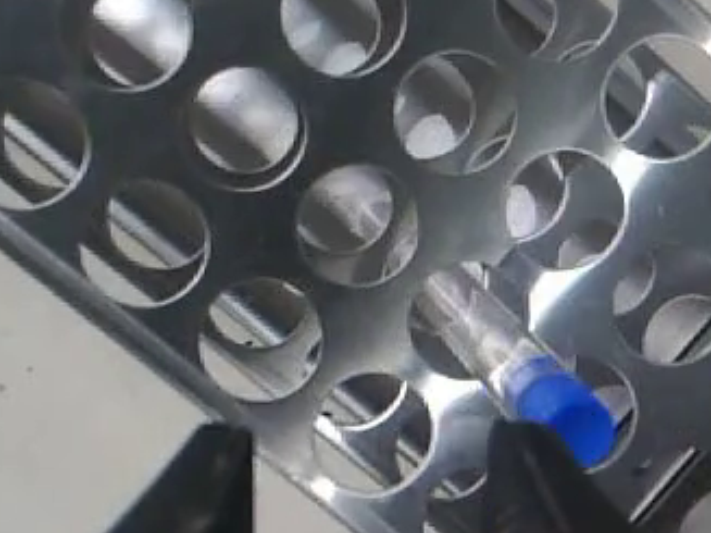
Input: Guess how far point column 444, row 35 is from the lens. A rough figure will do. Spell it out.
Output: eighteen centimetres
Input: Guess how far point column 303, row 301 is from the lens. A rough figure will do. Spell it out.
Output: nineteen centimetres
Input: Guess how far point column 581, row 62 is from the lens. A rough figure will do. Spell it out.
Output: nineteen centimetres
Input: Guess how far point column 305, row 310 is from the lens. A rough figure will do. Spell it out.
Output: nineteen centimetres
